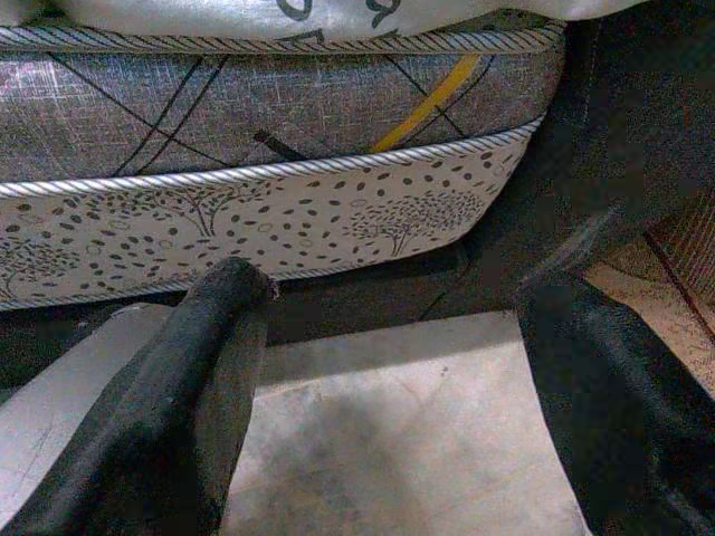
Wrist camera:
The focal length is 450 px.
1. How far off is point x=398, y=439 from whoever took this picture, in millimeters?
around 575 millimeters
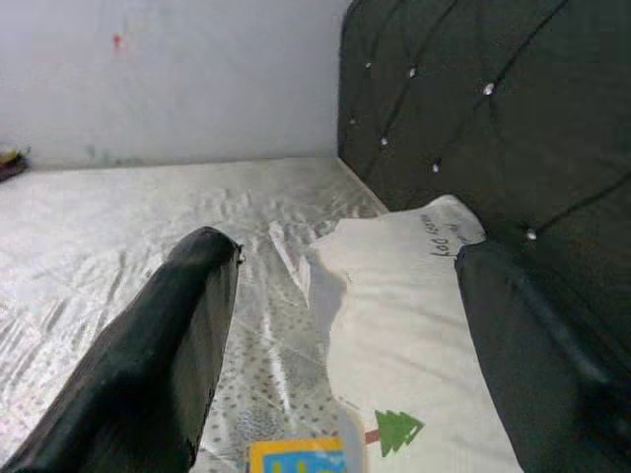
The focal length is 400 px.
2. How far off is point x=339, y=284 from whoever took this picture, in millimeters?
around 557 millimeters
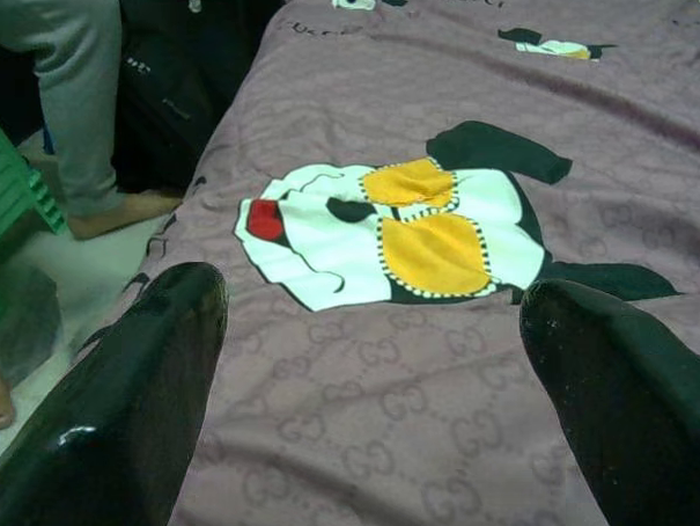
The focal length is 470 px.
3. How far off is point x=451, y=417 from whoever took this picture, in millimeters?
around 158 millimeters
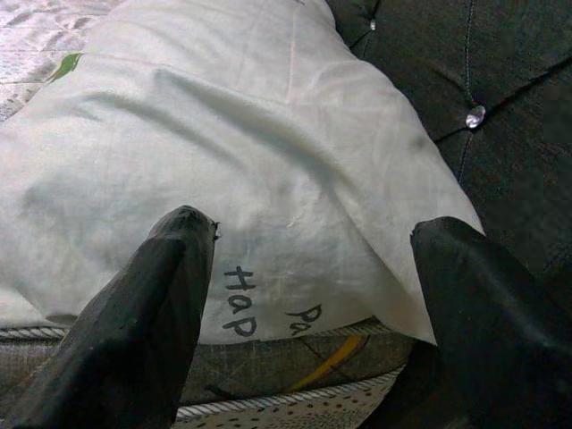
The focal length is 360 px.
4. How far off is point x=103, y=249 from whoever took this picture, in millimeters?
around 204 millimeters
